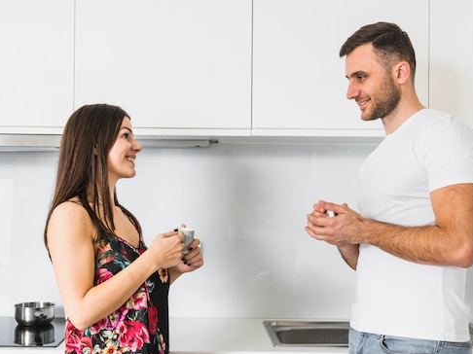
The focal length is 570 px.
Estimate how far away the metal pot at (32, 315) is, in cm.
206.8
